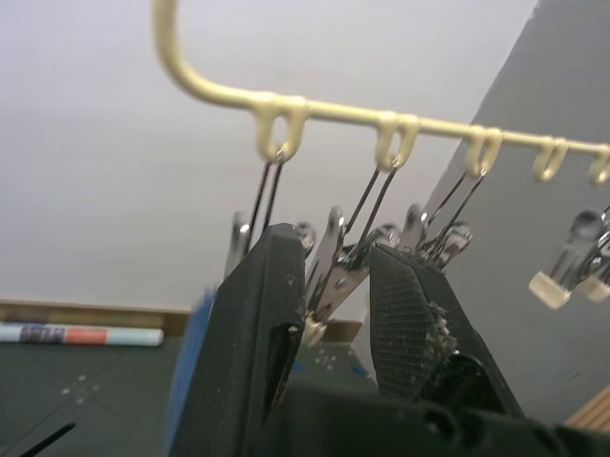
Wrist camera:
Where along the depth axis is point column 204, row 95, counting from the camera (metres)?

0.177 metres.

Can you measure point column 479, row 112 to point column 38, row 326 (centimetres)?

120.8 centimetres.

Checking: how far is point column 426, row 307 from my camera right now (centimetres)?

7.0 centimetres.

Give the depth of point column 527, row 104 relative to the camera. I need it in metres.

0.820 metres.

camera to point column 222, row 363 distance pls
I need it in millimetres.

61 millimetres.

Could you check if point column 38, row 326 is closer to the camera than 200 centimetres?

Yes.

